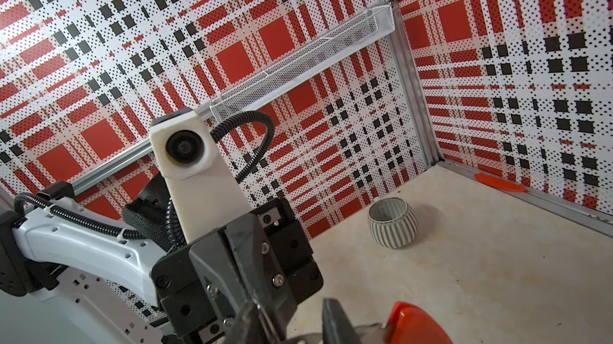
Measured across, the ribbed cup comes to 0.094 metres.
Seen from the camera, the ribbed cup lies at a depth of 0.550 metres.
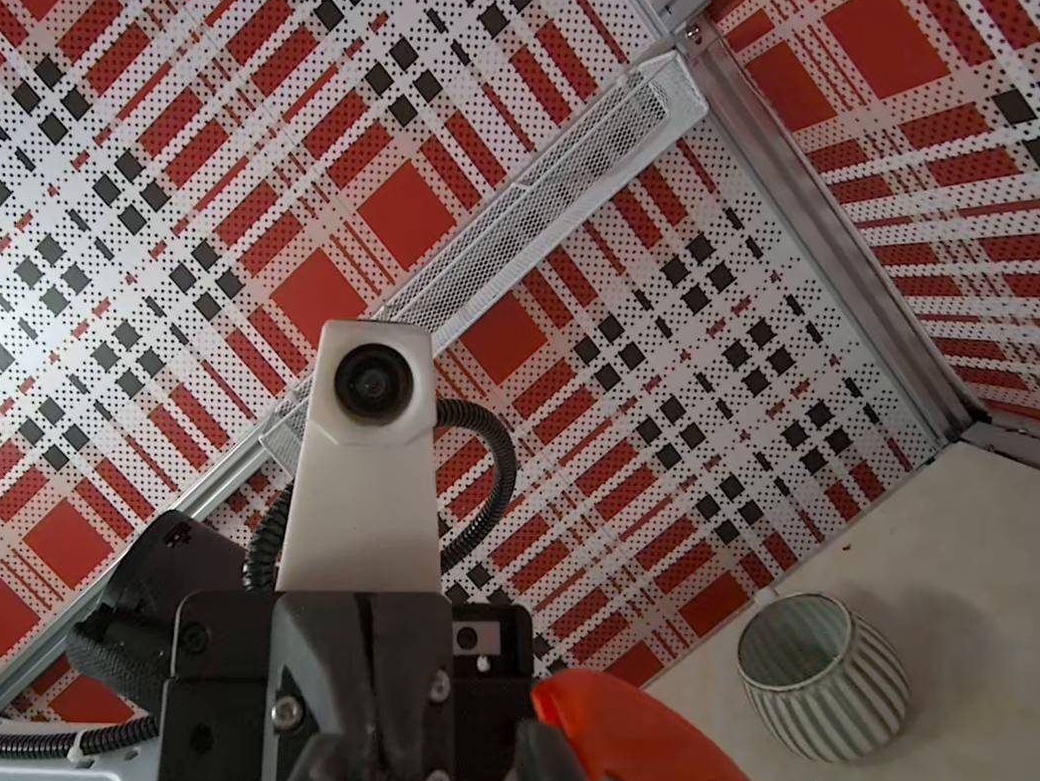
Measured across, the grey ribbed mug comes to 0.095 metres.
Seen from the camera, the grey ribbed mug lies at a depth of 0.436 metres.
